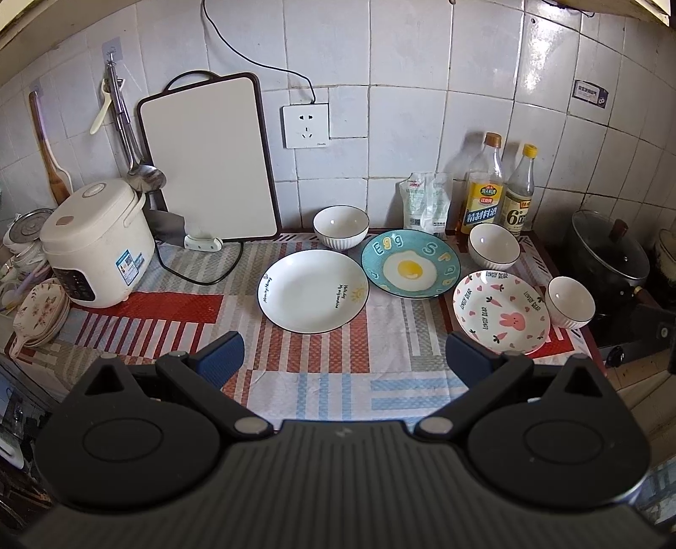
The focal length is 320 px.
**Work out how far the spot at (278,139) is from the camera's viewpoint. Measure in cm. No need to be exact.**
60

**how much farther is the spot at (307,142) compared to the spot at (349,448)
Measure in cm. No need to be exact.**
54

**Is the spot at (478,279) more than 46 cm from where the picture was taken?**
yes

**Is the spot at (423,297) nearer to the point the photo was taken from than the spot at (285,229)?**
yes

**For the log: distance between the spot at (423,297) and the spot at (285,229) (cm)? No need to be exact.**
37

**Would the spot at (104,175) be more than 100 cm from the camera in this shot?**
no

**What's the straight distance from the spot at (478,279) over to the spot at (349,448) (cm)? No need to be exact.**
59

